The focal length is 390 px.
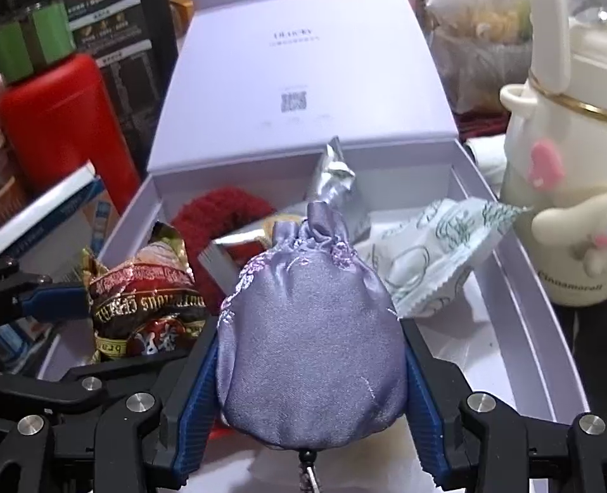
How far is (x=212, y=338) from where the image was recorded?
105 mm

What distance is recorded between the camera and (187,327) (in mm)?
144

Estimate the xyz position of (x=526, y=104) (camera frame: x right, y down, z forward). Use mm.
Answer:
(101, -63, 148)

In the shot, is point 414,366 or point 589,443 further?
point 414,366

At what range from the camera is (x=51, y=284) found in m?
0.157

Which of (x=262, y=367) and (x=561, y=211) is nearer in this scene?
(x=262, y=367)

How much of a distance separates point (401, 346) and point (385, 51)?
258mm

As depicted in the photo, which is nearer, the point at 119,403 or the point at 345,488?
the point at 119,403

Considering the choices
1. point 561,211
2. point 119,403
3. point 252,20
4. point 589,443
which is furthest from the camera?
point 252,20

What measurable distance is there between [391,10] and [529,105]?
217mm

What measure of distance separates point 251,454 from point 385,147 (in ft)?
0.648

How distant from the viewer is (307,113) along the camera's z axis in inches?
10.34

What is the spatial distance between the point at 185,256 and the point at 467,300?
15.3cm

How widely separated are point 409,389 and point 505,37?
0.370 meters

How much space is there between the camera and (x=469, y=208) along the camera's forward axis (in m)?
0.163

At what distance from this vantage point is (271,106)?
0.890 ft

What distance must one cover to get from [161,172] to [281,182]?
88 mm

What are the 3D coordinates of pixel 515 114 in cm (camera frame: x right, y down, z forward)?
(10.1, -6.2, 15.9)

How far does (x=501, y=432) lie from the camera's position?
0.066m

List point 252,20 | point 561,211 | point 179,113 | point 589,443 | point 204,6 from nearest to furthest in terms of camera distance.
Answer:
point 589,443 < point 561,211 < point 179,113 < point 252,20 < point 204,6

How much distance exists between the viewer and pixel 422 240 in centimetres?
15.8

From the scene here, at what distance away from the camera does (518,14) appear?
29.3cm

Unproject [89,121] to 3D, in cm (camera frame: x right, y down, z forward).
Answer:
(-17.4, -9.9, 27.0)
